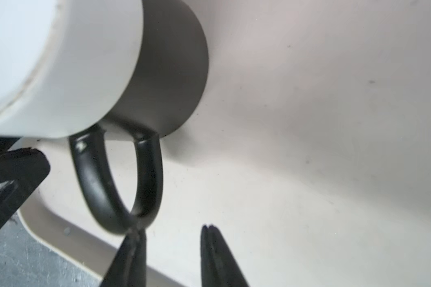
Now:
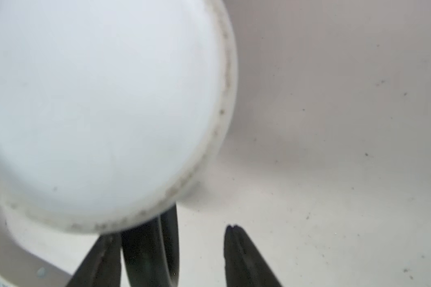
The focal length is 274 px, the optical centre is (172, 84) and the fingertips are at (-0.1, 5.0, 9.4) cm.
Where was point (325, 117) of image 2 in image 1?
[314, 49]
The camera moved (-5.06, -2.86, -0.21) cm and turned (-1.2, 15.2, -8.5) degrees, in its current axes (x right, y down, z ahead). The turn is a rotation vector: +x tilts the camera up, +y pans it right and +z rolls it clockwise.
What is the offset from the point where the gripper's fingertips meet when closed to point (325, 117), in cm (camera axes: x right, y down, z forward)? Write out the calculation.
Match in image 1: (314, 49)
Lens distortion: small
With the camera's turn undone = (314, 49) rotated by (1.2, -15.2, 8.5) degrees = (235, 61)
Shift in x = 235 − 325 = -90 px
Pixels from centre = 235 − 172 = 63 px
Depth = (focal length × move right − pixels from centre × move ahead) ÷ shift = (274 × (-5.06) − 63 × (-0.21)) ÷ (-90) = (-1386.44 − (-13.23)) ÷ (-90) = -1373.21 ÷ (-90) = 15.3 cm
Right of the camera ≈ 8.6 cm
Down from the camera ≈ 1.7 cm
Offset = (right, down, depth) − fingertips = (8.6, 1.7, 15.3) − (-0.1, 5.0, 9.4) = (8.7, -3.3, 5.9) cm
Is that point where the fingertips would close? no
